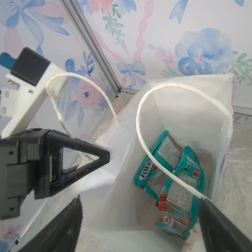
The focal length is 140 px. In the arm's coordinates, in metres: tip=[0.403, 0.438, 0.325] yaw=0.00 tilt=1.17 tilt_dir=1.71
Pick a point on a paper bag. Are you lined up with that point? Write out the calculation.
Paper bag: pixel (190, 109)
Where the gripper would land if lowered straight down: (181, 234)
Offset right in the image ~ 0.060 m
Offset up in the image ~ 0.139 m
Image right, in the arm's axes = (cos(yaw), sin(yaw)) = (cos(0.00), sin(0.00)) = (1.000, 0.000)
Image up, in the arm's axes = (-sin(yaw), cos(yaw)) = (0.000, 1.000)
Move = offset right * image right + offset up * image up = 0.060 * (1.000, 0.000) + 0.139 * (0.000, 1.000) = (0.060, 0.139) m
New position = tip + move = (0.403, 0.438) + (0.060, 0.139) = (0.463, 0.577) m
Length of the move = sqrt(0.060**2 + 0.139**2) = 0.151 m
Lined up (within 0.02 m)? 0.151 >= 0.02, so no
